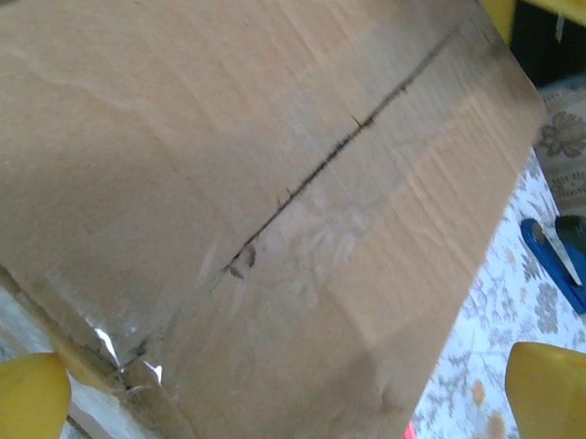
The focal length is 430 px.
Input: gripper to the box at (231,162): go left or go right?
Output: left
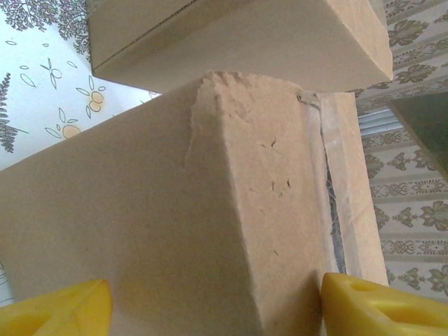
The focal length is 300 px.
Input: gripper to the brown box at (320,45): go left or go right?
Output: right
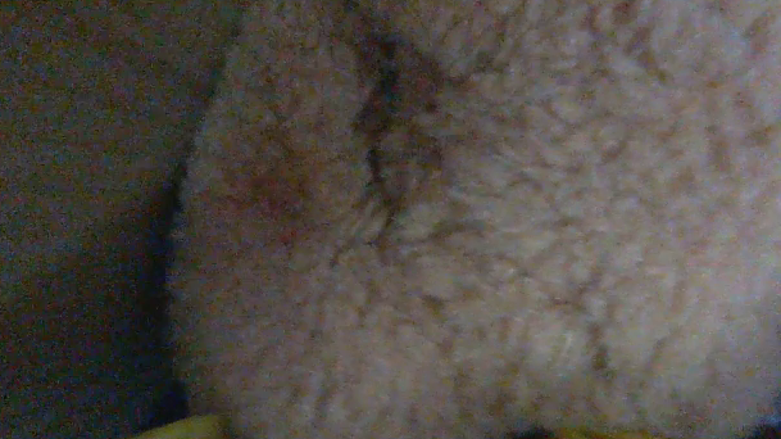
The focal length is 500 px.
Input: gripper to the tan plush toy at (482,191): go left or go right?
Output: right
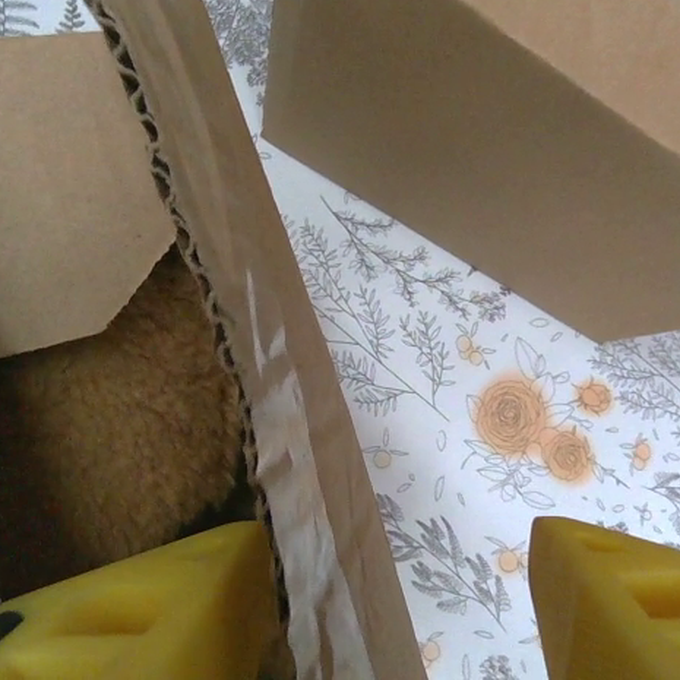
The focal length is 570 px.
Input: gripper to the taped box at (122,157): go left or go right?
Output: left
